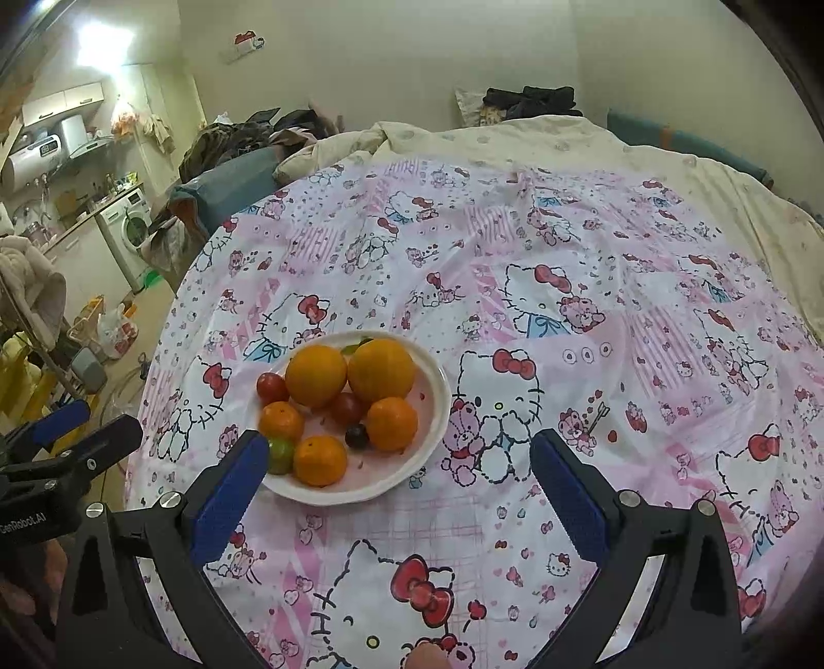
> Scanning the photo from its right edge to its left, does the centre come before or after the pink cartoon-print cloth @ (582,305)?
After
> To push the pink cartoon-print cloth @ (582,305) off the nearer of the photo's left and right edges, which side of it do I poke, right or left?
Left
